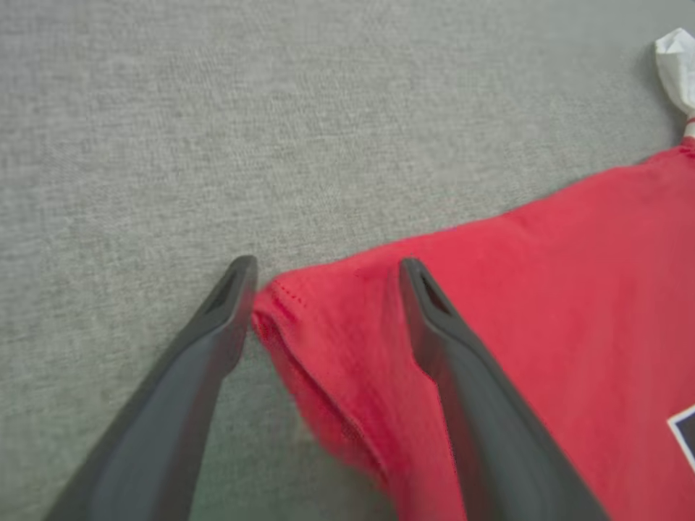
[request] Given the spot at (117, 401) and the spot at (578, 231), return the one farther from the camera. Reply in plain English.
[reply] Looks like the spot at (578, 231).
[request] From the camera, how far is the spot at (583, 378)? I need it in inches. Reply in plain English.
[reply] The spot at (583, 378) sits about 5.2 inches away.
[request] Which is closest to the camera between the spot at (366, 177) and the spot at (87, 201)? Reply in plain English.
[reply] Looks like the spot at (87, 201).
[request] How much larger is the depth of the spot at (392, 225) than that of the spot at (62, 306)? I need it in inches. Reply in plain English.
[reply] That's about 1.7 inches.
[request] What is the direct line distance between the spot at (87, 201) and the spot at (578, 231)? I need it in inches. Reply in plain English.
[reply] My estimate is 7.1 inches.
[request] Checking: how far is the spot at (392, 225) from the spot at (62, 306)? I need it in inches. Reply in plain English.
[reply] About 3.9 inches, straight-line.
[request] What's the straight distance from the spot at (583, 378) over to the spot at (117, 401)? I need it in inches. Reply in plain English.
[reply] Roughly 5.9 inches.
